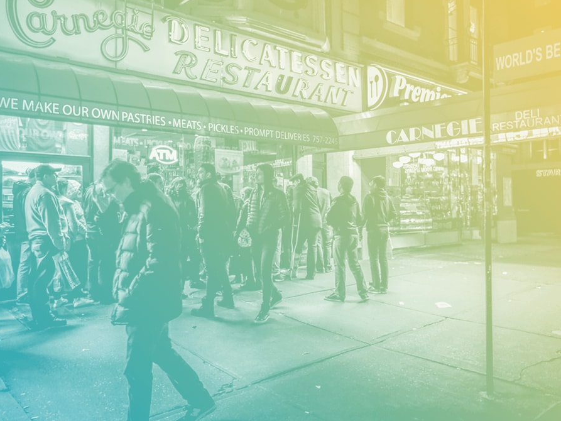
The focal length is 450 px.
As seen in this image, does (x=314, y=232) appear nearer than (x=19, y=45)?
No

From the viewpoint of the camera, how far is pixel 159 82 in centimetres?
897

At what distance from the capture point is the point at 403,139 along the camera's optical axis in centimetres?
966

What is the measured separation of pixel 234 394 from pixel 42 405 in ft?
5.41

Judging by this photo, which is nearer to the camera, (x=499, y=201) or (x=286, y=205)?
(x=286, y=205)

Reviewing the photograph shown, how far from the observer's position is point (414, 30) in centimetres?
1434

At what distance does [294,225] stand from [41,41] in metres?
5.76

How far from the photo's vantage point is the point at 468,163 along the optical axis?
16572 mm

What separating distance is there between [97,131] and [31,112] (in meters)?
2.12

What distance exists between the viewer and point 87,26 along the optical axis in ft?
26.4

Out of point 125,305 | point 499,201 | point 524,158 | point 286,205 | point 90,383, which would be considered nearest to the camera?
point 125,305

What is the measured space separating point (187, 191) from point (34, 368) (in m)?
3.90

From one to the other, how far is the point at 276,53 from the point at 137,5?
3.49 m

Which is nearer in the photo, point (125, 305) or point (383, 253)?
point (125, 305)

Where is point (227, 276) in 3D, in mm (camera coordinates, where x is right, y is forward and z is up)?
(-828, 7119, -1038)

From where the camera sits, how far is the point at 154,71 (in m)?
8.99

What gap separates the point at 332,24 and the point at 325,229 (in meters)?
5.59

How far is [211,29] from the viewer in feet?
31.9

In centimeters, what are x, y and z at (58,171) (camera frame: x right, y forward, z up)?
(-405, 827, 72)

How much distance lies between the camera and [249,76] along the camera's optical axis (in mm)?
10400

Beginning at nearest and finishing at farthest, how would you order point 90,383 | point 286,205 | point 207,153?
point 90,383, point 286,205, point 207,153

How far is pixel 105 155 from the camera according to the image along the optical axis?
8.88 metres

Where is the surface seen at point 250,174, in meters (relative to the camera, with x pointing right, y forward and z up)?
(-0.74, 11.12, 0.88)
